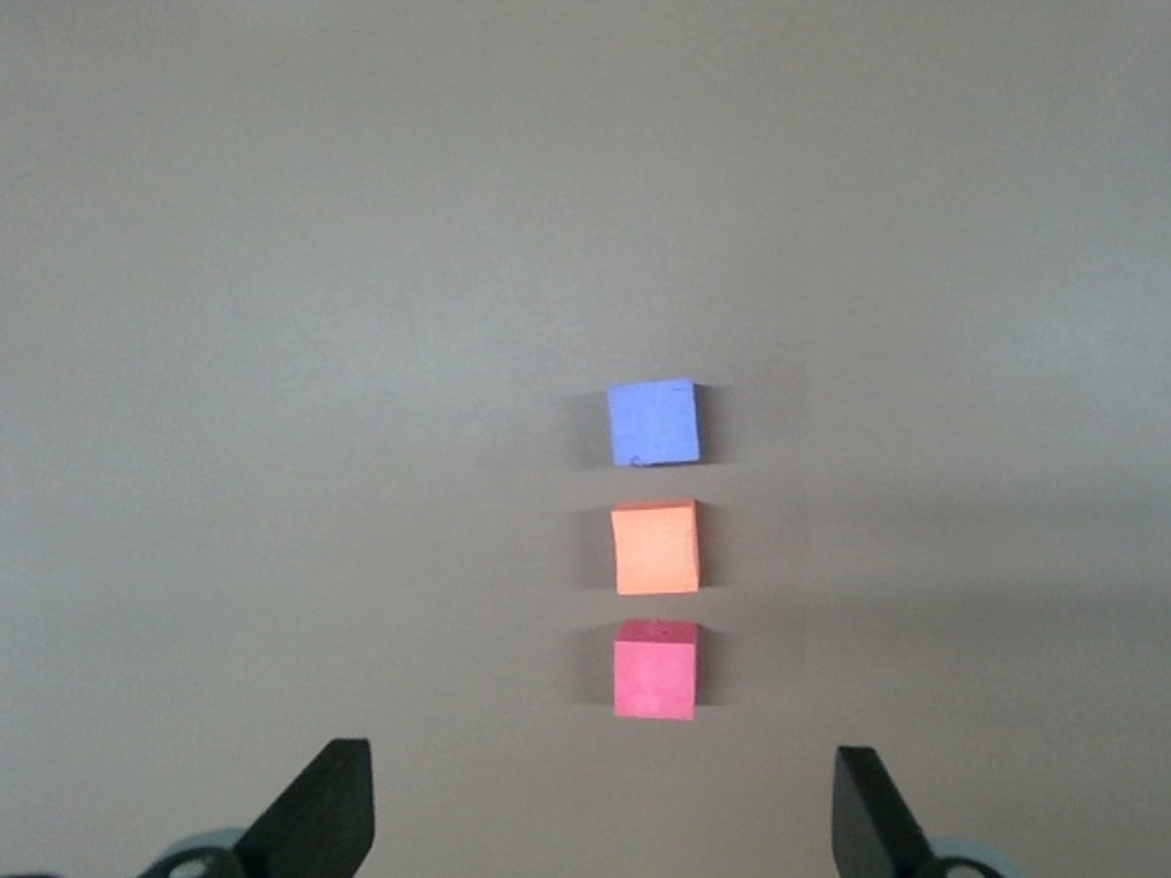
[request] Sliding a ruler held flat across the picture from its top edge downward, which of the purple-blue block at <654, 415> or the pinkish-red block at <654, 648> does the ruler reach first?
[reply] the purple-blue block
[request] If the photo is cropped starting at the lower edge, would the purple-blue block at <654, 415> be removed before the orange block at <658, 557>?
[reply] no
